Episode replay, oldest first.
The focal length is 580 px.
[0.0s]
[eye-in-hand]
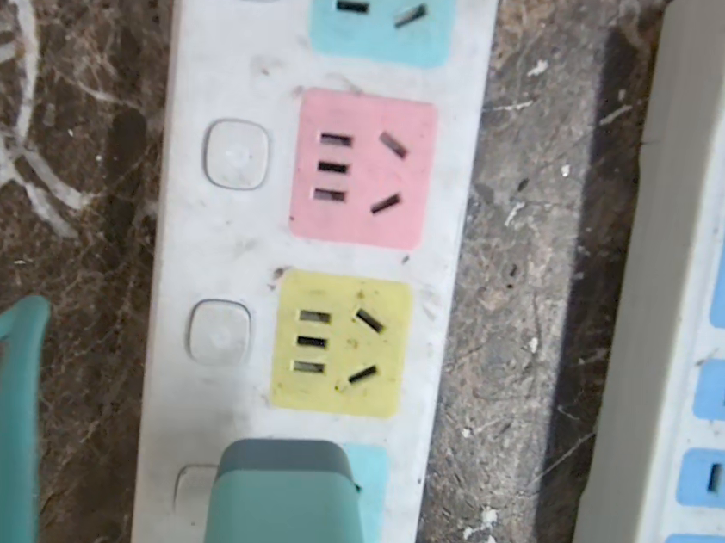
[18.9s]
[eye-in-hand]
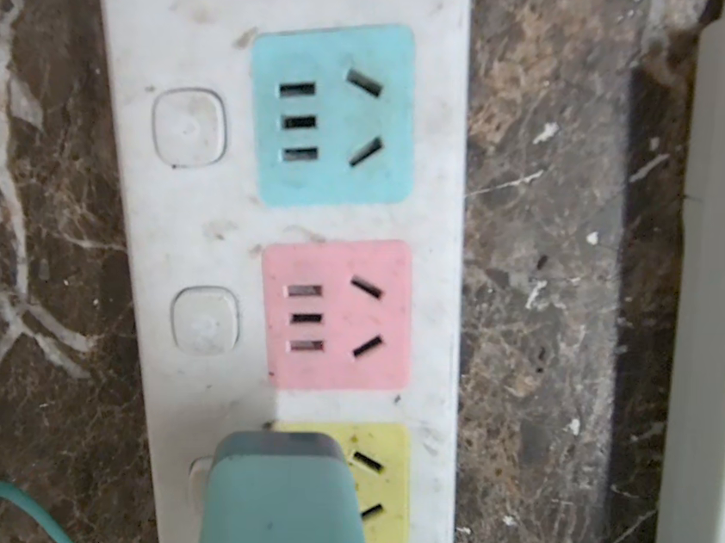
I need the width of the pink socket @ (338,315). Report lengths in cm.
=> My estimate is 3.3 cm.
